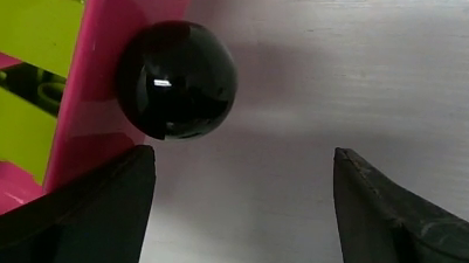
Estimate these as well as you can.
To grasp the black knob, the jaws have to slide left.
